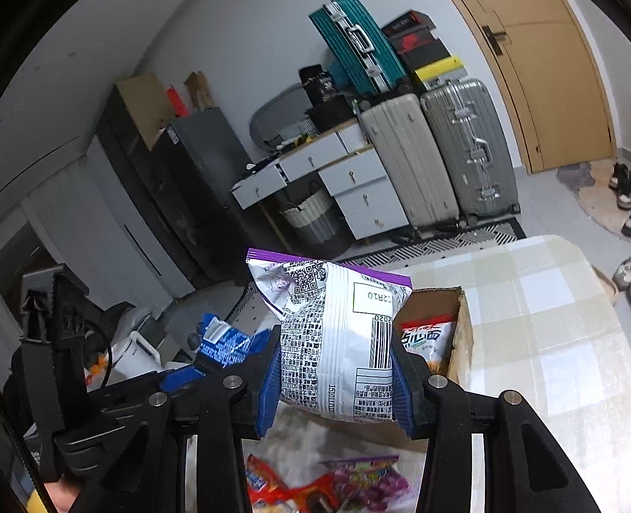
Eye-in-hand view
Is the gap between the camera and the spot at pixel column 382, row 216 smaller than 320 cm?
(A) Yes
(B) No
(A) Yes
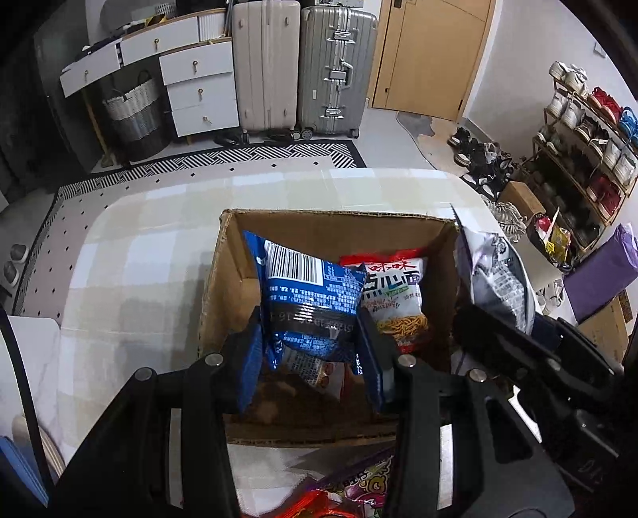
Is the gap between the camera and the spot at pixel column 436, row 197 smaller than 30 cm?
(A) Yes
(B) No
(B) No
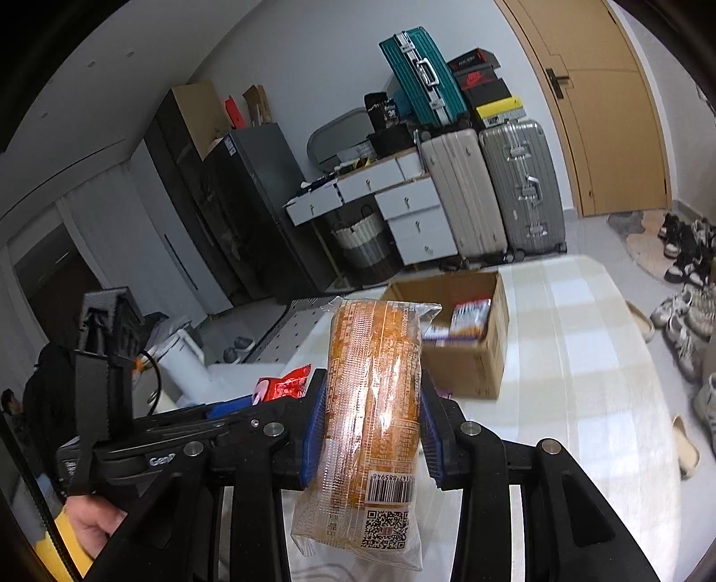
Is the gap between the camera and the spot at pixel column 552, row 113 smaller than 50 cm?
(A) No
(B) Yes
(A) No
